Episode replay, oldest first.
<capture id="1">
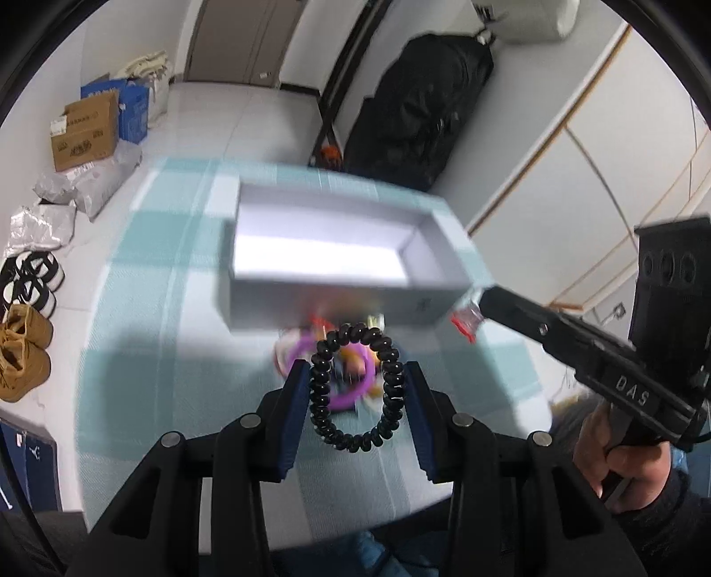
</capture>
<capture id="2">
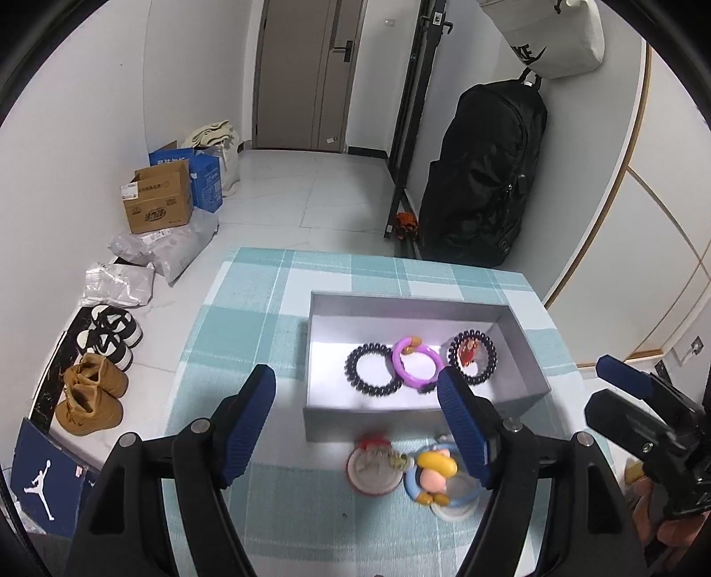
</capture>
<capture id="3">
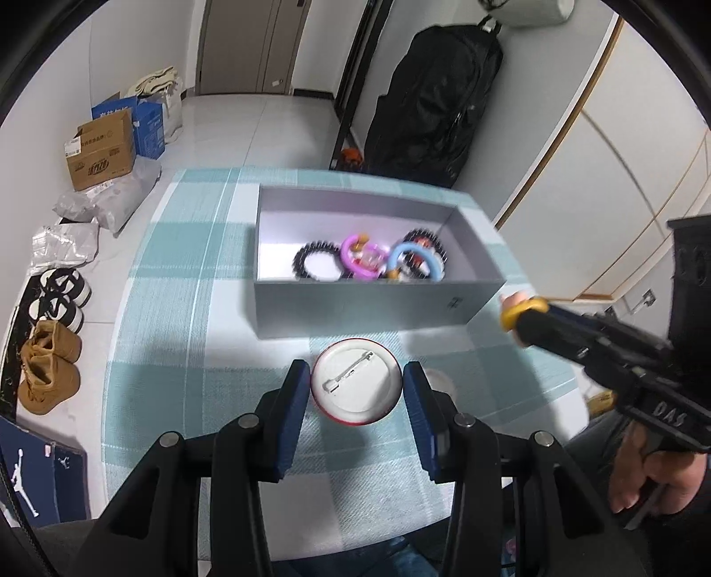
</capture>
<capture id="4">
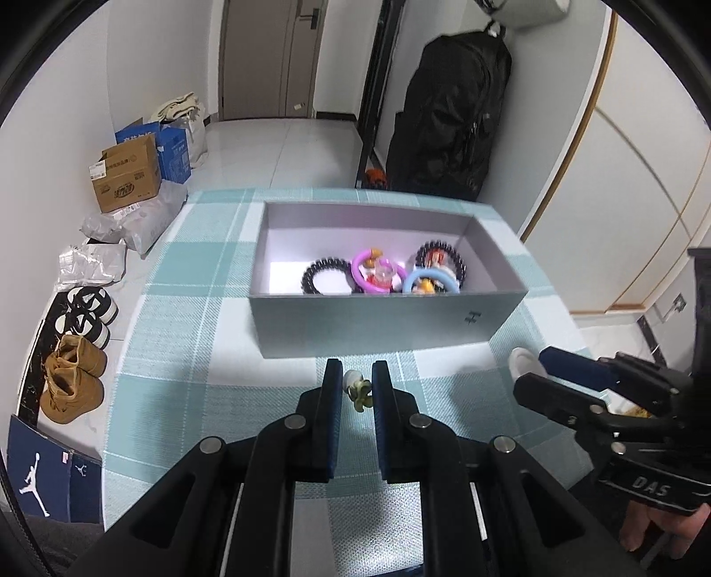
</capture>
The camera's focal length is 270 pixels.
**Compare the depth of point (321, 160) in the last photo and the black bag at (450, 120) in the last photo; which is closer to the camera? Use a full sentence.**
Looking at point (321, 160) in the last photo and the black bag at (450, 120) in the last photo, what sits nearer the lens is the black bag at (450, 120) in the last photo.

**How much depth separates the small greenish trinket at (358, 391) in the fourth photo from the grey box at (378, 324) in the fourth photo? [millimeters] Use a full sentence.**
The extra depth of the grey box at (378, 324) in the fourth photo over the small greenish trinket at (358, 391) in the fourth photo is 42 millimetres.

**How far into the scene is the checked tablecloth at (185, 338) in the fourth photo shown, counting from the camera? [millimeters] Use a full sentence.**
The checked tablecloth at (185, 338) in the fourth photo shown lies at roughly 171 millimetres from the camera.

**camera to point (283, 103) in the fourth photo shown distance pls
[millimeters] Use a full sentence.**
Point (283, 103) in the fourth photo shown lies at roughly 1842 millimetres from the camera.

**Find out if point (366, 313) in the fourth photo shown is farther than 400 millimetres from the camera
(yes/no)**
no

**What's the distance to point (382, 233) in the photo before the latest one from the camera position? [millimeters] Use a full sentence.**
Along the camera's viewing axis, point (382, 233) in the photo before the latest one is 253 millimetres out.

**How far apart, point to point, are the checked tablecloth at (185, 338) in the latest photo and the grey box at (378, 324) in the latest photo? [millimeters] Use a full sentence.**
Going straight from the checked tablecloth at (185, 338) in the latest photo to the grey box at (378, 324) in the latest photo covers 138 millimetres.

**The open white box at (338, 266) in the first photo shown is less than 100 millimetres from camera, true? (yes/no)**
no

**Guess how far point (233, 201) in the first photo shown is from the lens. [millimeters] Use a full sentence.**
Seen from the camera, point (233, 201) in the first photo shown lies at a depth of 249 millimetres.

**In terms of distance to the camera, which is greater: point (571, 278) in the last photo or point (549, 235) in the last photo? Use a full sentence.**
When point (571, 278) in the last photo and point (549, 235) in the last photo are compared by camera distance, the farther is point (571, 278) in the last photo.

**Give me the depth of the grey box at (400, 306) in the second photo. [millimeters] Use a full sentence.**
The estimated depth of the grey box at (400, 306) in the second photo from the camera is 223 millimetres.

